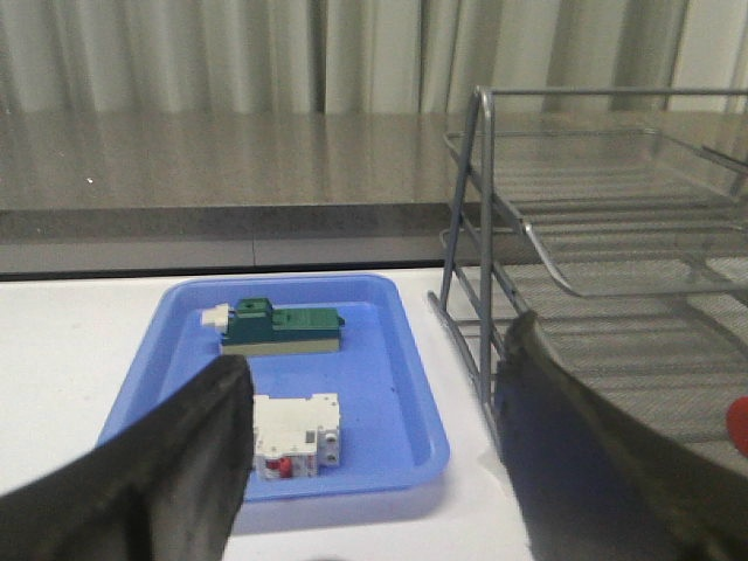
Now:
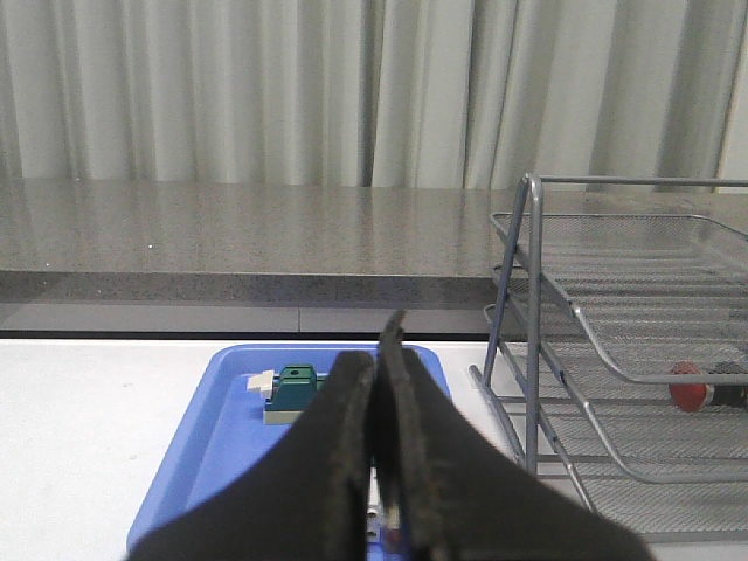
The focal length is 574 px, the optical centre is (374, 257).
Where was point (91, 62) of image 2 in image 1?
out of view
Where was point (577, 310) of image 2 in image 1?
[528, 227]
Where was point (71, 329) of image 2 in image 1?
[13, 270]
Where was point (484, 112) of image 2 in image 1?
[439, 30]
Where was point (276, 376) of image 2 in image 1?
[231, 311]
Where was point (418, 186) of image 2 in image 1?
[373, 111]
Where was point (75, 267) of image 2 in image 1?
[9, 205]
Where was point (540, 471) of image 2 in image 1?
[493, 389]
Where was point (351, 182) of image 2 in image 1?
[303, 109]
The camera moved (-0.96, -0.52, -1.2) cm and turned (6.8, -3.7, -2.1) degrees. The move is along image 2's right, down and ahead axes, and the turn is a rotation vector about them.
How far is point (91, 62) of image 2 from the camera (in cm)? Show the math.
In image 1: out of view, so can't triangulate
Depth ≈ 112.2 cm
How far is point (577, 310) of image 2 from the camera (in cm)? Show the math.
In image 1: (528, 227)
Lens distortion: small
Without the rotation = (528, 227) rotated by (-6.8, 3.7, 2.1) degrees = (569, 302)
Parallax in x = 569 - 577 = -8 px, too small to triangulate
Depth ≈ 41.3 cm
